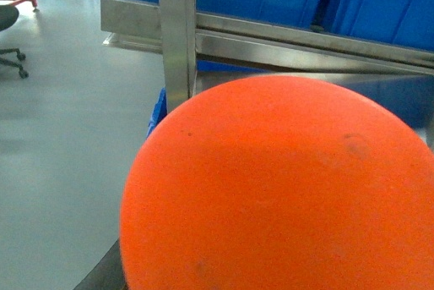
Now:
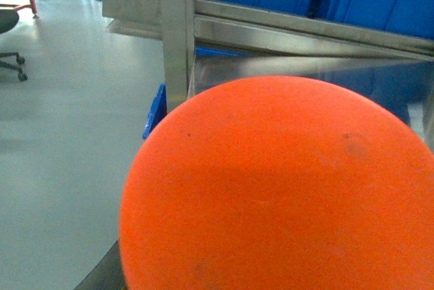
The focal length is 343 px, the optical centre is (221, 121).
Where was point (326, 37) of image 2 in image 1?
[331, 51]
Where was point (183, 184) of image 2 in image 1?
moved
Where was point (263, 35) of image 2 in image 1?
[266, 50]
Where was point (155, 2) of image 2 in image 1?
[155, 16]
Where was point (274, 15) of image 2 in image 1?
[278, 29]
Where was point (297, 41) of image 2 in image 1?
[301, 56]
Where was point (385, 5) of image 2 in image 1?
[392, 17]
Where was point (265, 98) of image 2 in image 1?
moved
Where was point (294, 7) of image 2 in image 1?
[298, 18]
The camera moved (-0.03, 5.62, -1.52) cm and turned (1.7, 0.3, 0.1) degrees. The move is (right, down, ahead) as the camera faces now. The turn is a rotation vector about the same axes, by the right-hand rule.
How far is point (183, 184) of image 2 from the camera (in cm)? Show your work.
Same point in image 1: it moved, so can't triangulate
Estimated depth ≈ 6.5 cm
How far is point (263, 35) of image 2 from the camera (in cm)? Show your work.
Same point in image 1: (266, 50)
Lens distortion: small
With the camera's turn undone = (266, 50) rotated by (-1.7, -0.3, -0.1) degrees = (264, 61)
Shift in y = 61 - 35 = 26 px
Pixels from centre = 61 - 121 = -60 px
Depth = (focal length · move down - pixels from centre · move ahead) / shift = (343 · 5.62 - (-60) · (-1.52)) / 26 = (1927.66 - 91.2) / 26 = 1836.46 / 26 = 70.6 cm
